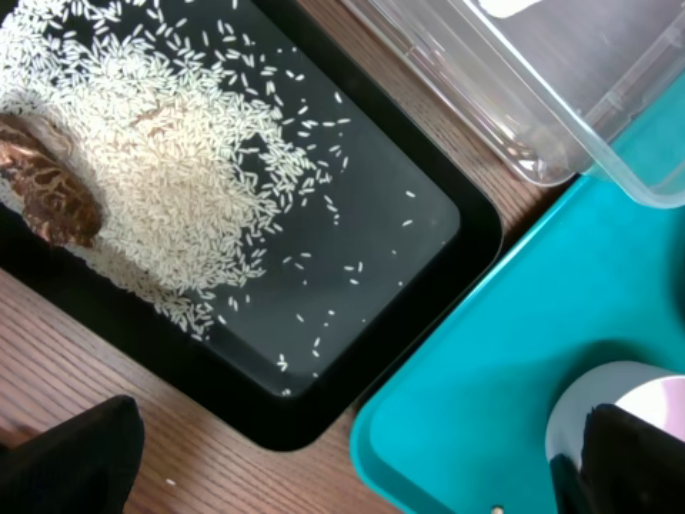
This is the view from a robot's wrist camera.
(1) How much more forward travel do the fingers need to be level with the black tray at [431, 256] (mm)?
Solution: 185mm
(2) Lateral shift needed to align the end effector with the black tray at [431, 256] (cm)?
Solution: right: 4.1cm
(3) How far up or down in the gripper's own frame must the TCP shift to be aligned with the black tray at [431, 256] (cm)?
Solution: down: 5.2cm
